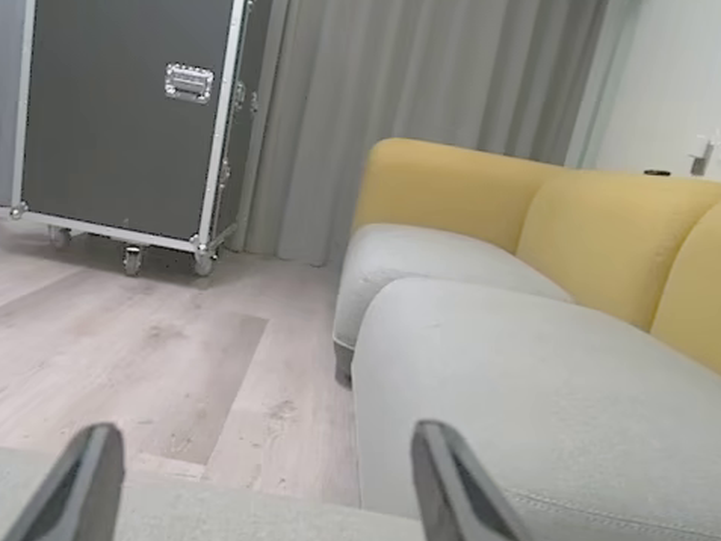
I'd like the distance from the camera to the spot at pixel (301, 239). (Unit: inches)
I'd estimate 148 in.
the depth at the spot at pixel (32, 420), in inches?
The depth is 51 in.
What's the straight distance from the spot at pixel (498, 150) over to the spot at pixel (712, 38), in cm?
Around 129 cm, point to point.
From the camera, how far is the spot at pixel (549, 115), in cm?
It's roughly 376 cm from the lens.
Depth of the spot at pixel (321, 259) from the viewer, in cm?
Roughly 376 cm.
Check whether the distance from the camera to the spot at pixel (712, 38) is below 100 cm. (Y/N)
N
